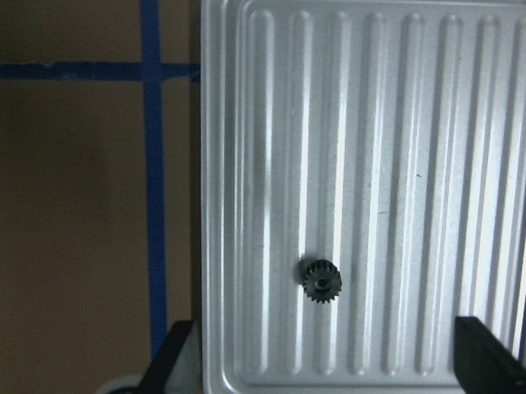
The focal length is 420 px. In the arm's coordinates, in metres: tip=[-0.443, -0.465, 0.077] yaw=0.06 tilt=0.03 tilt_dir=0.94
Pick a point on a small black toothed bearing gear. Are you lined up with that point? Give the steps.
Small black toothed bearing gear: at (321, 281)
Going straight down, the gripper lands at: (310, 268)
Error right in the picture ≈ 0.006 m
Error up in the picture ≈ -0.007 m
Picture right, in the arm's axes = (cos(yaw), sin(yaw)) = (cos(0.06), sin(0.06)) = (0.998, 0.060)
Picture up, in the arm's axes = (-sin(yaw), cos(yaw)) = (-0.060, 0.998)
Move = error right × picture right + error up × picture up = 0.006 × (0.998, 0.060) + (-0.007) × (-0.060, 0.998) = (0.006, -0.007) m
Target = tip + move = (-0.443, -0.465) + (0.006, -0.007) = (-0.437, -0.472) m
Length of the move = √(0.006² + (-0.007)²) = 0.009 m
Lined up (within 0.02 m)? 0.009 < 0.02, so yes
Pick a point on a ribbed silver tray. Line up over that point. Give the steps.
Ribbed silver tray: at (392, 110)
Going straight down, the gripper lands at: (310, 268)
Error right in the picture ≈ 0.046 m
Error up in the picture ≈ 0.086 m
Picture right, in the arm's axes = (cos(yaw), sin(yaw)) = (cos(0.06), sin(0.06)) = (0.998, 0.060)
Picture up, in the arm's axes = (-sin(yaw), cos(yaw)) = (-0.060, 0.998)
Move = error right × picture right + error up × picture up = 0.046 × (0.998, 0.060) + 0.086 × (-0.060, 0.998) = (0.041, 0.089) m
Target = tip + move = (-0.443, -0.465) + (0.041, 0.089) = (-0.402, -0.376) m
Length of the move = √(0.041² + 0.089²) = 0.098 m
Already lined up (within 0.02 m)? 0.098 ≥ 0.02, so no
